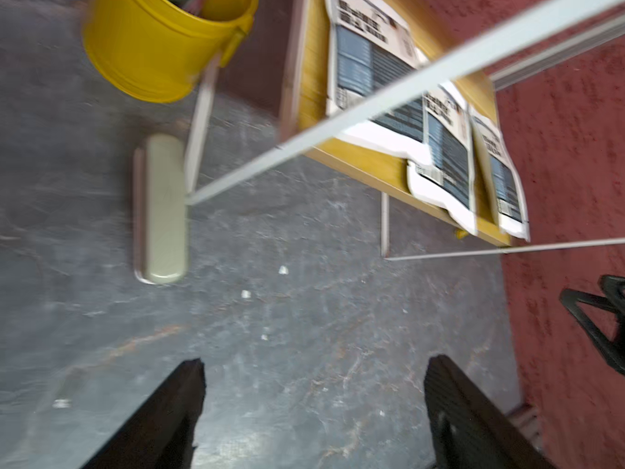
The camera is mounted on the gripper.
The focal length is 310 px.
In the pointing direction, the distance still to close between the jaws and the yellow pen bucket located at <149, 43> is 17 centimeters.
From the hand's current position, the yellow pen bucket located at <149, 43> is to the left.
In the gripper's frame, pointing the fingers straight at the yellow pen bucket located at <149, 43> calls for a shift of 11 centimeters to the left and 8 centimeters up.
